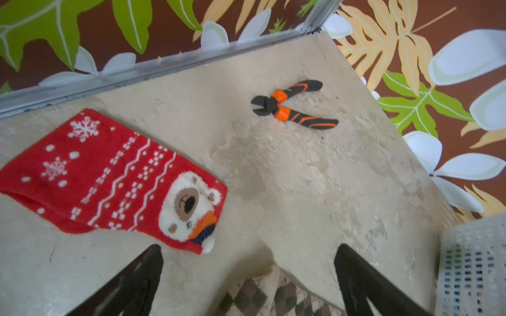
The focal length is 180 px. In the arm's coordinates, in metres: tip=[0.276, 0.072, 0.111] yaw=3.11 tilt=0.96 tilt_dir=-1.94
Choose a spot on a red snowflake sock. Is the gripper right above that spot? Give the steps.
Red snowflake sock: pixel (95, 177)
Going straight down, the gripper lands at: (212, 247)
Gap right in the picture ~ -0.100 m
Gap up in the picture ~ 0.051 m
Picture right, in the arm's axes = (cos(yaw), sin(yaw)) = (cos(3.11), sin(3.11)) = (-1.000, 0.032)
Picture up, in the arm's axes = (-sin(yaw), cos(yaw)) = (-0.032, -1.000)
Move = gap right * picture right + gap up * picture up = -0.100 * (-1.000, 0.032) + 0.051 * (-0.032, -1.000) = (0.098, -0.054) m
New position = tip + move = (0.276, 0.072) + (0.098, -0.054) = (0.374, 0.018) m
Length of the move = sqrt(0.098**2 + (-0.054)**2) = 0.112 m
Lined up (within 0.02 m)? 0.112 >= 0.02, so no
